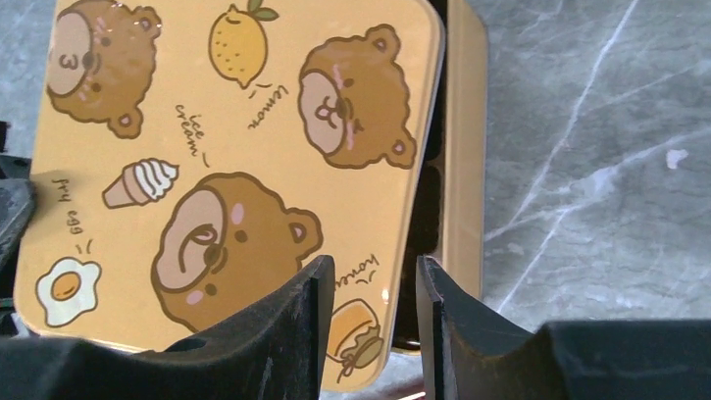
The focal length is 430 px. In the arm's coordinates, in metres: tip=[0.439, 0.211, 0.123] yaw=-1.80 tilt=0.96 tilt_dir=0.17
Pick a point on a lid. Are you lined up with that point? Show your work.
Lid: pixel (240, 94)
Going straight down, the gripper lands at: (473, 243)
Offset right in the image ~ -0.073 m
Offset up in the image ~ 0.070 m
Image right, in the arm's axes = (cos(yaw), sin(yaw)) = (cos(-1.80), sin(-1.80)) = (-0.227, -0.974)
Image up, in the arm's axes = (-sin(yaw), cos(yaw)) = (0.974, -0.227)
Move = offset right * image right + offset up * image up = -0.073 * (-0.227, -0.974) + 0.070 * (0.974, -0.227) = (0.085, 0.055) m
New position = tip + move = (0.439, 0.211) + (0.085, 0.055) = (0.524, 0.266) m
Length of the move = sqrt(0.085**2 + 0.055**2) = 0.101 m
Lined up (within 0.02 m)? 0.101 >= 0.02, so no
